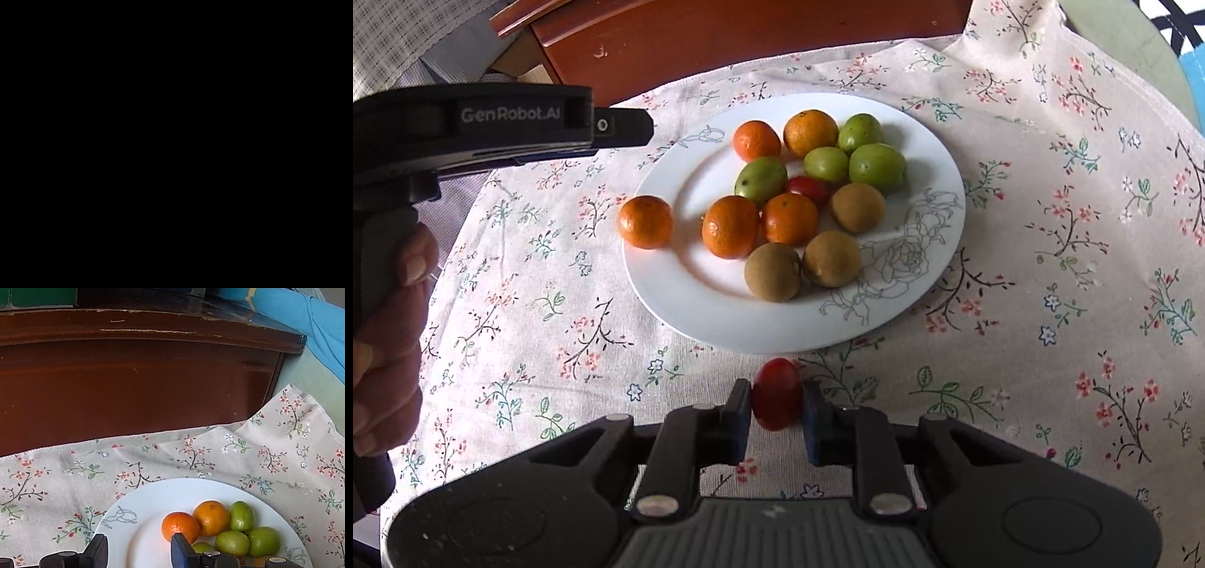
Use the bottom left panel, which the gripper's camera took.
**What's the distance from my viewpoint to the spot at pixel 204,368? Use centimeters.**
35.7

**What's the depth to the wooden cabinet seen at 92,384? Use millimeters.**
304

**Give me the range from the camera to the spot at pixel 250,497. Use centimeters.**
31.0

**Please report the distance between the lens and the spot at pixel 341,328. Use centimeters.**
33.3

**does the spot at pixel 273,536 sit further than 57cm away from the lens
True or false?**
False

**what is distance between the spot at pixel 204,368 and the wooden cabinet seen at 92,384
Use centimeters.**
13.5

